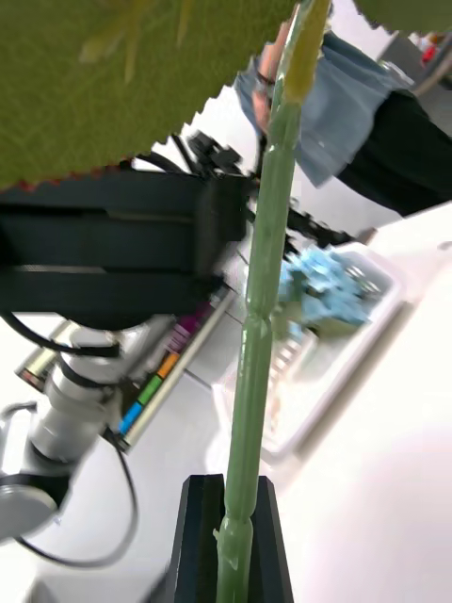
(1) Tell me how far it is between the spot at (432, 477) and the spot at (387, 406). Give it in cm. Return JSON.
Solution: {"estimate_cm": 12.5}
(2) Give me the depth of the spot at (405, 588). Give it in cm. Return JSON.
Solution: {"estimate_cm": 30.7}
(3) So how far away from us is the spot at (431, 565) in this picture (cm)? Return JSON.
Solution: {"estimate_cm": 30.0}
(4) The spot at (351, 133) or the spot at (432, 477): which one is farther away from the camera? Return JSON.
Solution: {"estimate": "spot at (351, 133)"}
(5) Depth reading at the spot at (387, 406) (cm)? Return JSON.
Solution: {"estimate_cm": 46.9}
(6) Give me the depth of the spot at (427, 208). Give it in cm. Return JSON.
Solution: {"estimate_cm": 140.5}
